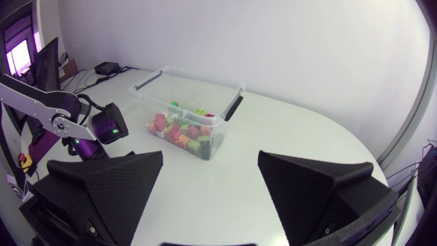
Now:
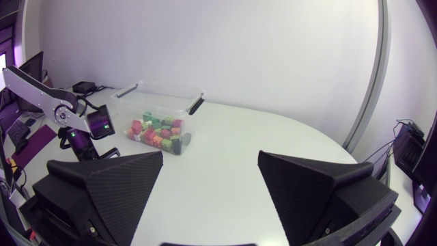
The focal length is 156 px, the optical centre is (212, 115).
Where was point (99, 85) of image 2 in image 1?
[123, 65]
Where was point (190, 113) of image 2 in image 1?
[225, 119]
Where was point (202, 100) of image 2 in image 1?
[241, 98]
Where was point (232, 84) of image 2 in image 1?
[272, 74]
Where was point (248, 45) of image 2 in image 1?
[294, 31]
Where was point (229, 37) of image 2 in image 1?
[271, 20]
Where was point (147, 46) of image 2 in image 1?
[175, 25]
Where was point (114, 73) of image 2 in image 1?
[139, 54]
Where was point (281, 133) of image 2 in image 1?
[322, 139]
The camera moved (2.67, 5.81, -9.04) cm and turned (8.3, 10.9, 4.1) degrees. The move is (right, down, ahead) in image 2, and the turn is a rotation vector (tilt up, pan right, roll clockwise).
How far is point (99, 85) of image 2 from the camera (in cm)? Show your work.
Same point in image 1: (123, 65)
Lens distortion: too large to triangulate
Depth by eye ≈ 99.6 cm
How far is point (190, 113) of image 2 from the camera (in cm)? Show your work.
Same point in image 1: (225, 119)
Lens distortion: small
With the camera's turn undone = (225, 119) rotated by (-8.3, -10.9, -4.1) degrees = (196, 142)
Parallax in y = 142 − 113 = 29 px
Pixels from centre = 142 − 115 = 27 px
Depth = (focal length × move down − pixels from centre × move ahead) ÷ parallax = (156 × 5.81 − 27 × (-9.04)) ÷ 29 = (906.36 − (-244.08)) ÷ 29 = 1150.44 ÷ 29 = 39.7 cm
